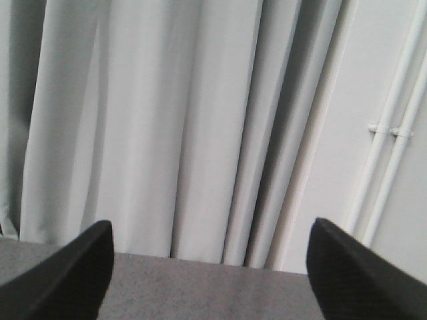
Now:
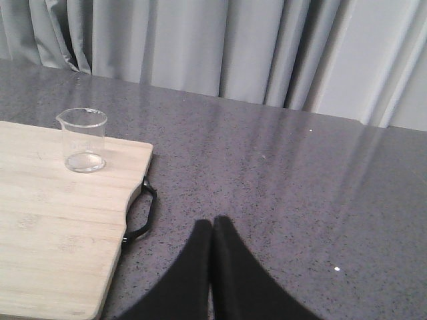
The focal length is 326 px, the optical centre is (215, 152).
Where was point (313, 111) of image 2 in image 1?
[277, 267]
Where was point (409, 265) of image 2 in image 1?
out of view
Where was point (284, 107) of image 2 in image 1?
[245, 263]
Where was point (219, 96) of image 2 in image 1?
[171, 256]
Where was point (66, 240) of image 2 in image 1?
out of view
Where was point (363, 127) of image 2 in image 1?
hidden
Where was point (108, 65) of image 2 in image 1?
[39, 229]
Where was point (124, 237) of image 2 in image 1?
out of view
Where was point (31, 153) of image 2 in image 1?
out of view
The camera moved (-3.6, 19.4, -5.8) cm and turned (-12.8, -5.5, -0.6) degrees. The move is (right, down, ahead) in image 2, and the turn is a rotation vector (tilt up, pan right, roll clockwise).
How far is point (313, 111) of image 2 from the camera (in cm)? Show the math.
Same point in image 1: (277, 267)
Lens distortion: small
Corrected for the turn = (277, 267) rotated by (12.8, 5.5, 0.6) degrees = (305, 192)
Shift in y = 192 - 111 = 81 px
Pixels from centre = 192 - 152 = 40 px
Depth = (focal length · move down - pixels from centre · move ahead) / shift = (326 · 19.4 - 40 · (-5.8)) / 81 = (6324.4 - (-232)) / 81 = 6556.4 / 81 = 80.9 cm
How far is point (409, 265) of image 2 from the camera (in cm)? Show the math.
Same point in image 1: out of view, so can't triangulate
Depth ≈ 36.8 cm
